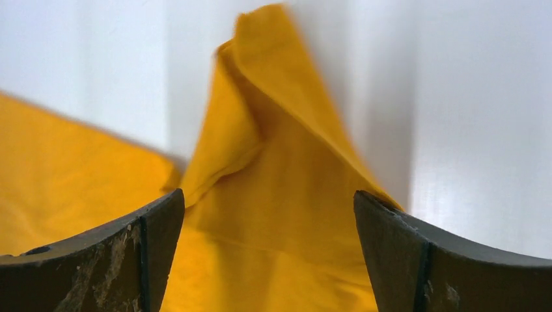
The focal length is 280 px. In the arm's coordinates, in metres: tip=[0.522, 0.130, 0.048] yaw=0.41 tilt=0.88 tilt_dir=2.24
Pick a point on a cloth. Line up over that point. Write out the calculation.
Cloth: at (269, 251)
Where the gripper would land: (279, 191)
Error right in the image ≈ -0.007 m
Error up in the image ≈ -0.038 m
Image right, in the arm's axes = (cos(yaw), sin(yaw)) = (cos(0.41), sin(0.41)) = (0.917, 0.399)
Image up, in the arm's axes = (-sin(yaw), cos(yaw)) = (-0.399, 0.917)
Move = error right × image right + error up × image up = -0.007 × (0.917, 0.399) + (-0.038) × (-0.399, 0.917) = (0.009, -0.038) m
New position = tip + move = (0.522, 0.130) + (0.009, -0.038) = (0.531, 0.092) m
Length of the move = √(0.009² + (-0.038)²) = 0.039 m
Already lined up (within 0.02 m)? 0.039 ≥ 0.02, so no
